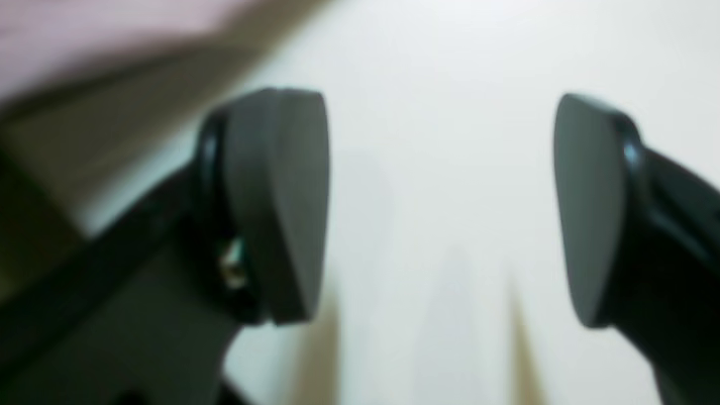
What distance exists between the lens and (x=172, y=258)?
8.1 centimetres

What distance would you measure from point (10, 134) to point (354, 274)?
4.17 inches

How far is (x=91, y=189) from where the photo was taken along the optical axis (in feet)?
0.56

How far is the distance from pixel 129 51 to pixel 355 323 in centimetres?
9.9

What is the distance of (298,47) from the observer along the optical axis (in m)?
0.16

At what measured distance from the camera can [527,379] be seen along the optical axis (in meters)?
0.15

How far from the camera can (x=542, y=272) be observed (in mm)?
153

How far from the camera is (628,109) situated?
151 millimetres

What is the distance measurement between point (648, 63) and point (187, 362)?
0.14 meters

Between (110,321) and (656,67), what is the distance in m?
0.15

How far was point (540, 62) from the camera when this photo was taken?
0.15m

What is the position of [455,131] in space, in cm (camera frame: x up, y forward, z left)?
(2.0, 15.7, -2.8)

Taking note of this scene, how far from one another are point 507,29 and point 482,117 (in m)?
0.03

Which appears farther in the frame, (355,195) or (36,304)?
(355,195)

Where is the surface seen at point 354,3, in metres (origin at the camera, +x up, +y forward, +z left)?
(0.058, 0.160, 0.001)

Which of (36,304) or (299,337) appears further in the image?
(299,337)

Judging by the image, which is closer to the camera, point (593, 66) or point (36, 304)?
point (36, 304)

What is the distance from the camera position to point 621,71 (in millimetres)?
151

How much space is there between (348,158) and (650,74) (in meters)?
0.09

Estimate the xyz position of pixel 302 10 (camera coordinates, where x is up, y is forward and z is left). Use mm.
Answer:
(56, 162, 16)

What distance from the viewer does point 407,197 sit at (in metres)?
0.16
